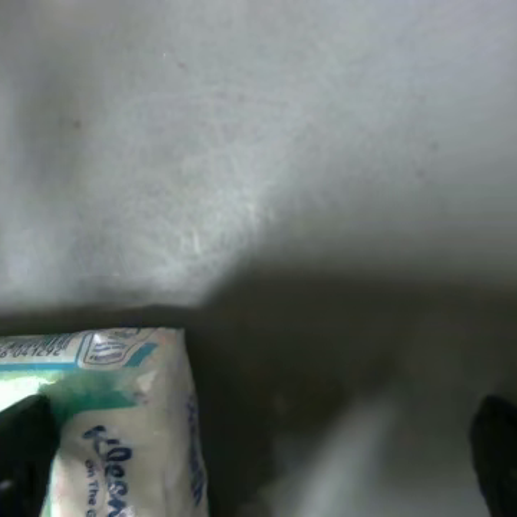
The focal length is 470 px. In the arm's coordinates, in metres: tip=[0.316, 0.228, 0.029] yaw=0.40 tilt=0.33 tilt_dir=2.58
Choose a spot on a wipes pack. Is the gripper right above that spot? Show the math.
Wipes pack: at (111, 378)
Going straight down, the gripper lands at: (263, 404)
Error right in the image ≈ -0.025 m
Error up in the image ≈ 0.013 m
Image right, in the arm's axes = (cos(yaw), sin(yaw)) = (cos(0.40), sin(0.40)) = (0.921, 0.389)
Image up, in the arm's axes = (-sin(yaw), cos(yaw)) = (-0.389, 0.921)
Move = error right * image right + error up * image up = -0.025 * (0.921, 0.389) + 0.013 * (-0.389, 0.921) = (-0.028, 0.002) m
Target = tip + move = (0.316, 0.228) + (-0.028, 0.002) = (0.288, 0.230) m
Length of the move = sqrt((-0.028)^2 + 0.002^2) = 0.028 m
Lined up (within 0.02 m)? 0.028 >= 0.02, so no
